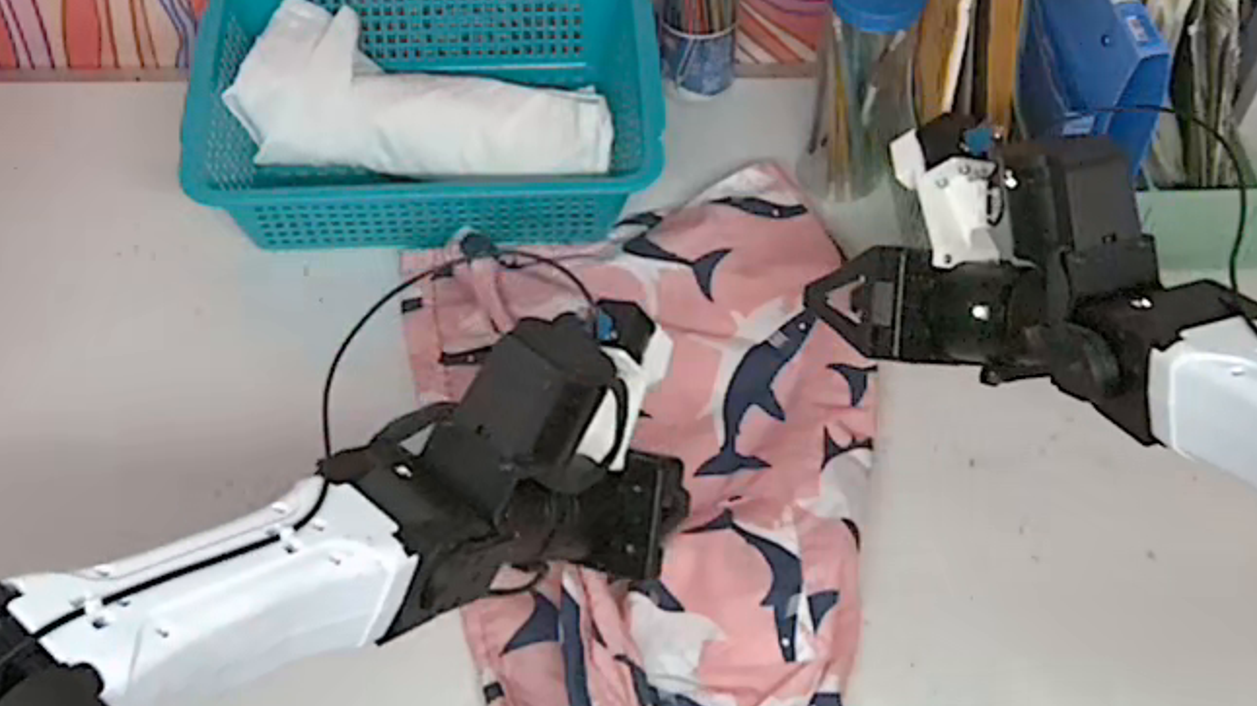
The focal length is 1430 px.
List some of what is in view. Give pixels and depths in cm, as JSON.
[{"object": "stack of worn papers", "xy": [1205, 125], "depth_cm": 102.0}, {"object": "white folded cloth", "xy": [306, 92], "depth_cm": 111.7}]
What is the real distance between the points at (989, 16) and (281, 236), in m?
0.54
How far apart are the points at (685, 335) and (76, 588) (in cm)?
58.1
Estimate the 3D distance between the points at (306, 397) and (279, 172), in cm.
48.7
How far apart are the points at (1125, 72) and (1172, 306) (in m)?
0.31
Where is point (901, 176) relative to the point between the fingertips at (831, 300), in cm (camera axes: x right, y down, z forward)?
3.1, -7.9, -5.9
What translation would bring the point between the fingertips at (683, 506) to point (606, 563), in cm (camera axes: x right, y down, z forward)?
-5.0, 1.1, -9.2
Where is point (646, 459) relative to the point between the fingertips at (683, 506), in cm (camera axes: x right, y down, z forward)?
-2.8, -4.4, -9.1
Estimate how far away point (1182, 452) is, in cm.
65.0
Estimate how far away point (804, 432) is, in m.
0.99
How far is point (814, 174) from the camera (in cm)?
115.1
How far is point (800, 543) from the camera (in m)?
0.90
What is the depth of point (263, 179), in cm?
113.5
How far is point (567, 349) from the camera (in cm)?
70.4
